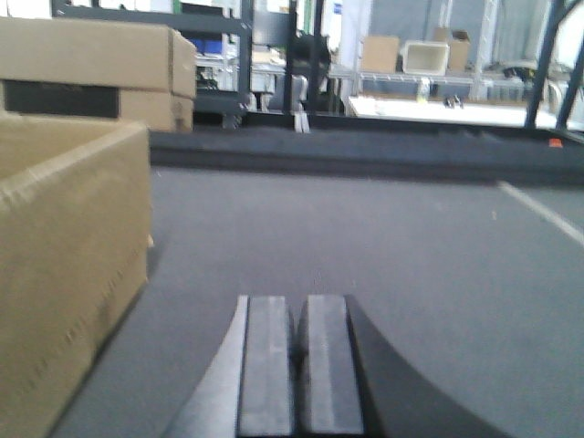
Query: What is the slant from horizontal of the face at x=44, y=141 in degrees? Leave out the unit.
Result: 83
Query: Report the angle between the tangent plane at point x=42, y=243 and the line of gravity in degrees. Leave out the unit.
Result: 2
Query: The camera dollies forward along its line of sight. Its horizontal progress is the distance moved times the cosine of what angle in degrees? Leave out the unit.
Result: 22
